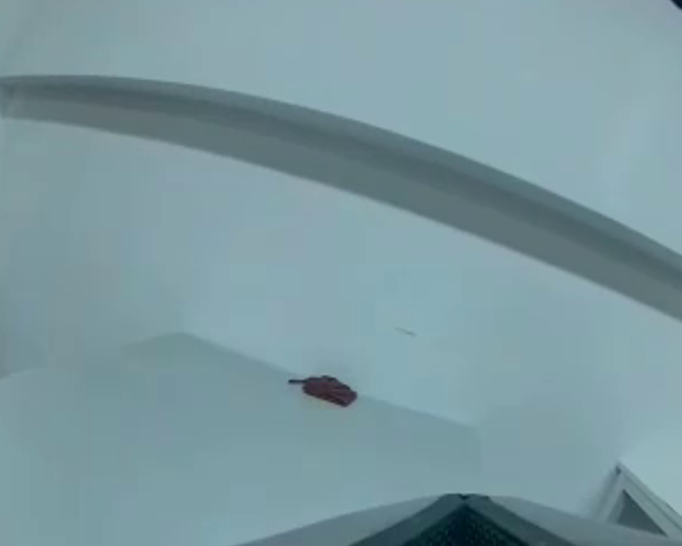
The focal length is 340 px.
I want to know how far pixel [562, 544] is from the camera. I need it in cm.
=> Approx. 5.3 centimeters.
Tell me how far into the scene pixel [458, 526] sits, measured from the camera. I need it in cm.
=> Approx. 8.0 centimeters.
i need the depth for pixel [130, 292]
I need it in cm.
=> Approx. 102.8 centimeters.
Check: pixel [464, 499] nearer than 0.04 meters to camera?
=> No.
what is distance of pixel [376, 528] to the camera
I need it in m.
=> Approx. 0.076 meters.
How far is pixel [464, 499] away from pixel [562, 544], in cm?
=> Approx. 3.5 centimeters.
